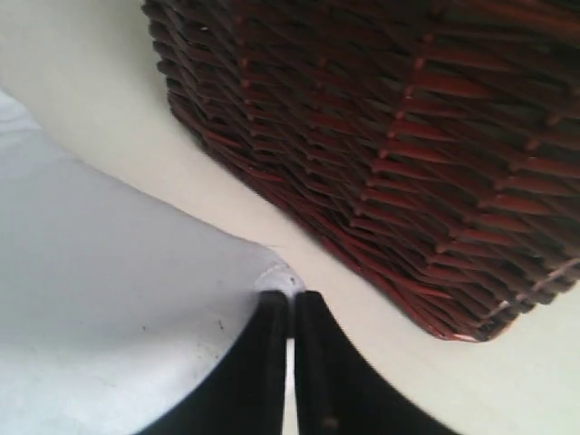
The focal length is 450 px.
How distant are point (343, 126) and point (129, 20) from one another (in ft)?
1.061

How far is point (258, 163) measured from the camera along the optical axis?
0.964 feet

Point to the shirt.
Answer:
[91,300]

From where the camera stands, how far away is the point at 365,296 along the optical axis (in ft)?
0.930

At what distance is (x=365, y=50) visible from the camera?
0.162 metres

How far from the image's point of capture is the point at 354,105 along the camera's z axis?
7.38 inches

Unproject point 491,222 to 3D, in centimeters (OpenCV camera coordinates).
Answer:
(8.1, 0.9, 18.0)

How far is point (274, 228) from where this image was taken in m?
0.309

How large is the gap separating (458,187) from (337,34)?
0.250 ft

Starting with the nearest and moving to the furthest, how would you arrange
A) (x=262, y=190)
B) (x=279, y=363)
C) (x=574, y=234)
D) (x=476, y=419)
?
(x=279, y=363), (x=574, y=234), (x=476, y=419), (x=262, y=190)

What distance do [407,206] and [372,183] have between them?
0.020m

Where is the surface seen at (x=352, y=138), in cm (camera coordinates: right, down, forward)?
(2.9, -2.8, 20.4)

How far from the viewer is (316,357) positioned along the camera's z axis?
83 millimetres

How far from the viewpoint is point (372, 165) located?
206 millimetres

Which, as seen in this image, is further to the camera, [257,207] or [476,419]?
[257,207]

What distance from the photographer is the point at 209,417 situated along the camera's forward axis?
0.064m

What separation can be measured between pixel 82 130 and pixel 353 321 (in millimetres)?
248

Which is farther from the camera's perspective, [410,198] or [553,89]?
[410,198]
